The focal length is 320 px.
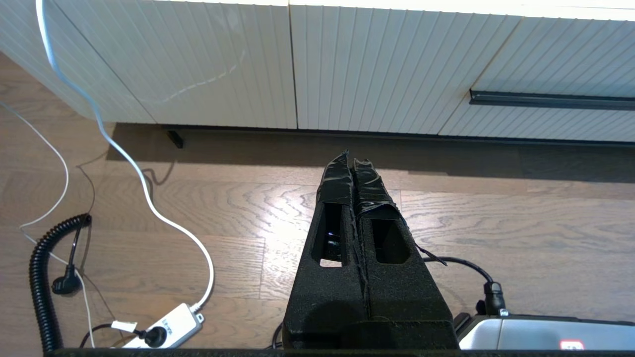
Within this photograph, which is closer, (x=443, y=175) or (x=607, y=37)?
(x=607, y=37)

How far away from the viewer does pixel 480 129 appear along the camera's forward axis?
2.235 ft

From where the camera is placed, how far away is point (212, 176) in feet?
2.62

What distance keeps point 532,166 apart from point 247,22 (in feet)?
2.52

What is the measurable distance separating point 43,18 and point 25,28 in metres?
0.11

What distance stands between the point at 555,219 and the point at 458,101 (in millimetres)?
433

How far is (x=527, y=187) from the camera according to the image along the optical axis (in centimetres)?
79.8

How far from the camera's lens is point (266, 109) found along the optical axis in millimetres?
639

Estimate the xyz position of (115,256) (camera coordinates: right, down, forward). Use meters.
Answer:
(-0.463, 0.167, 0.731)

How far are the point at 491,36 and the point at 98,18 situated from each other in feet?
1.79

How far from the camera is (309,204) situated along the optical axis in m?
0.78

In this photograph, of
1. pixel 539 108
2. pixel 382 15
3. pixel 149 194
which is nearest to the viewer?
pixel 382 15

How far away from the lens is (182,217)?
76.1 cm

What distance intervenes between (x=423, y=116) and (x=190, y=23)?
17.44 inches

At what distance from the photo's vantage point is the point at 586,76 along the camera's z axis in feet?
1.68

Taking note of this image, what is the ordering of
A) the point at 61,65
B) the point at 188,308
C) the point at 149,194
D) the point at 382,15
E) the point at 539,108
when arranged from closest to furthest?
the point at 382,15 → the point at 61,65 → the point at 539,108 → the point at 188,308 → the point at 149,194

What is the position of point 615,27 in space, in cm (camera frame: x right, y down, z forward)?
(39.5, -20.8, 42.5)

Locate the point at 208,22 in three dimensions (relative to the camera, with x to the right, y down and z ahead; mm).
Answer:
(-151, -222, 440)

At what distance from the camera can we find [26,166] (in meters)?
0.81

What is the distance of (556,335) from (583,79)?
1.318ft

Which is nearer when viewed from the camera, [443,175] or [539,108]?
[539,108]

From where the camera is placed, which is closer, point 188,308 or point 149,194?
point 188,308

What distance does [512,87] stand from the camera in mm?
546
